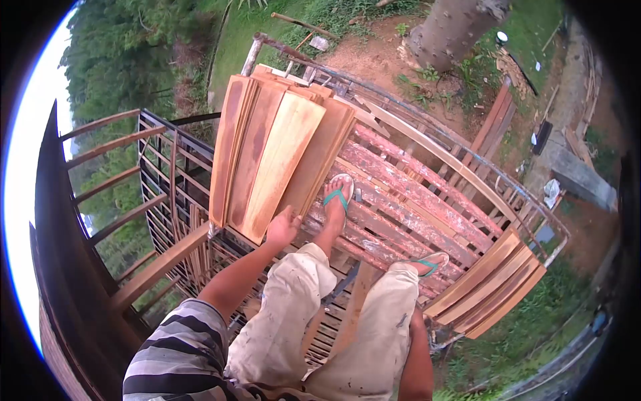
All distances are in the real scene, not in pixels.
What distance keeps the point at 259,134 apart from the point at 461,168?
180.3 cm

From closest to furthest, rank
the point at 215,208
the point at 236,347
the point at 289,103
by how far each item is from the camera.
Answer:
the point at 236,347, the point at 289,103, the point at 215,208

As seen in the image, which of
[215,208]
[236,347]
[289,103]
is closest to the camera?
[236,347]

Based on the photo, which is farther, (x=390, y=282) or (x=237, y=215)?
(x=237, y=215)

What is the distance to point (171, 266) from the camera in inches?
44.53

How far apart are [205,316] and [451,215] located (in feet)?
2.509

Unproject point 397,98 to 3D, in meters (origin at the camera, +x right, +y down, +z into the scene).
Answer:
(0.726, -0.982, 1.655)

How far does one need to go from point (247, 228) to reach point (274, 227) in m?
0.260

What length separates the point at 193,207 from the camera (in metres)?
2.659

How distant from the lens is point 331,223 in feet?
2.381

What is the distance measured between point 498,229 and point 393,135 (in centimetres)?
174.8

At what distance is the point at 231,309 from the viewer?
0.329 m

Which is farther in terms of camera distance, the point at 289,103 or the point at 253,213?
the point at 253,213

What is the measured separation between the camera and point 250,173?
2.147 ft

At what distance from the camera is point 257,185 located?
665 mm

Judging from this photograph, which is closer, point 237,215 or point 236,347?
point 236,347

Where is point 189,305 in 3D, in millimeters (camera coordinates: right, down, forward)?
(-181, 141, 215)

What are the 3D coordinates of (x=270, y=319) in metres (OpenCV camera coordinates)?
(-0.107, 0.250, 0.380)

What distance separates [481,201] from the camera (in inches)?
72.74

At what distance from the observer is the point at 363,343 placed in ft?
1.492

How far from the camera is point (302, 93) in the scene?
0.530m

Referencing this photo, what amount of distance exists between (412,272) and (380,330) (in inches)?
10.95

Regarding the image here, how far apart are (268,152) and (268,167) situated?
0.047 meters
